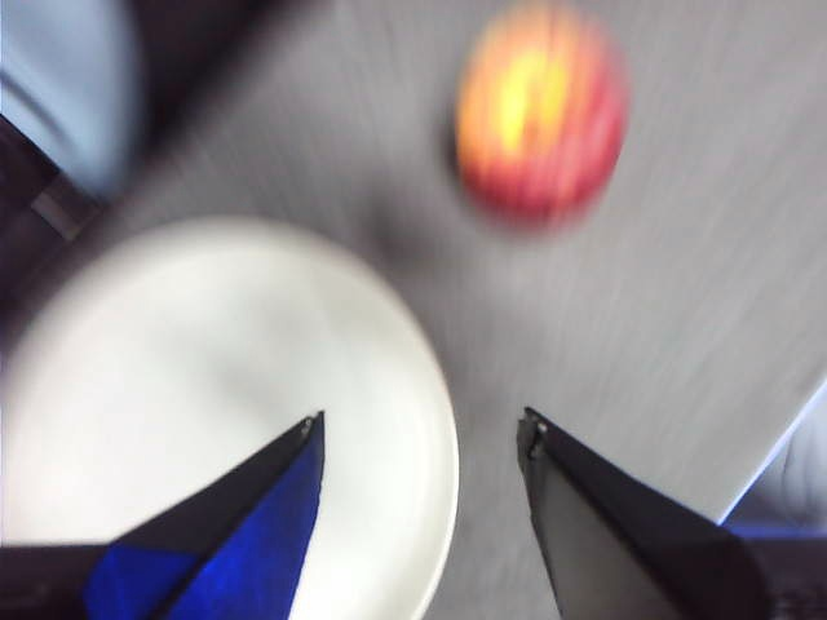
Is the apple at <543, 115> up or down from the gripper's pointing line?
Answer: up
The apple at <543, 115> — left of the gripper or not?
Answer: No.
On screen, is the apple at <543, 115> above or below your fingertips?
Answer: Above.
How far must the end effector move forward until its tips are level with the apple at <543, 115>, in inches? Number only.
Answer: 6.0
